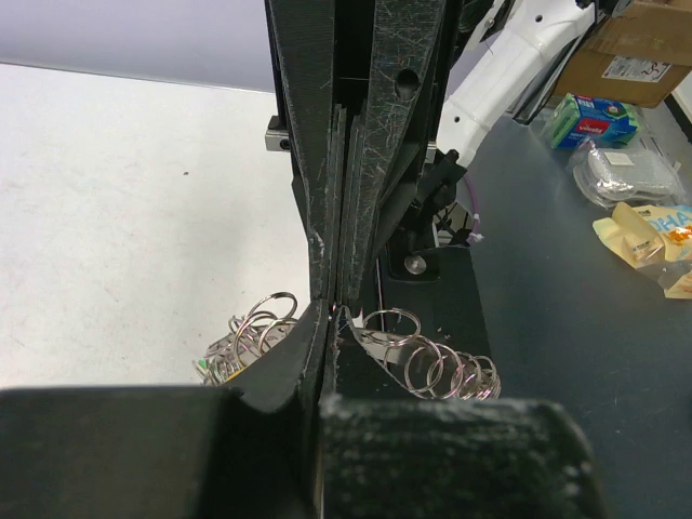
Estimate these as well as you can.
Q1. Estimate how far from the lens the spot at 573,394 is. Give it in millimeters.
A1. about 526 millimeters

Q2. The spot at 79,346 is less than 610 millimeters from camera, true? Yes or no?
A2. yes

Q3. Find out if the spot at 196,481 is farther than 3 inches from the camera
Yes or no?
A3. no

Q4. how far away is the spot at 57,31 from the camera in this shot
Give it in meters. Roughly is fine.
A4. about 0.67 meters

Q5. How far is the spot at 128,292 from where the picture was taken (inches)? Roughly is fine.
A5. about 20 inches

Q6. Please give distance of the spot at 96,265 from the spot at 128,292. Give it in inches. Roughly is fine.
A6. about 2 inches

